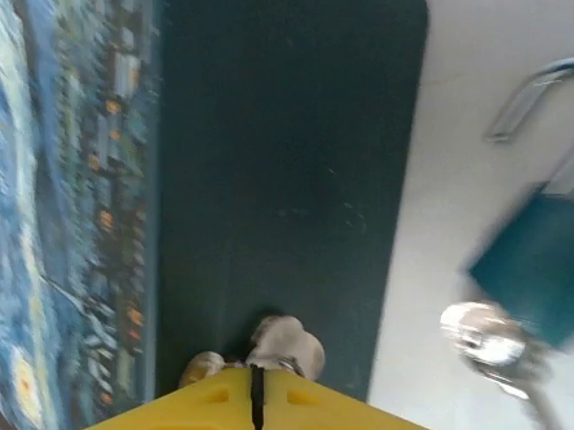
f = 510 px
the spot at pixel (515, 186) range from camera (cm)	11.2
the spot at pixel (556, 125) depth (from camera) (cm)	10.5
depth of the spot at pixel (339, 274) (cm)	12.0
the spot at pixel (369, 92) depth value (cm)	10.9
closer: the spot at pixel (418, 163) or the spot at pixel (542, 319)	spot at pixel (542, 319)
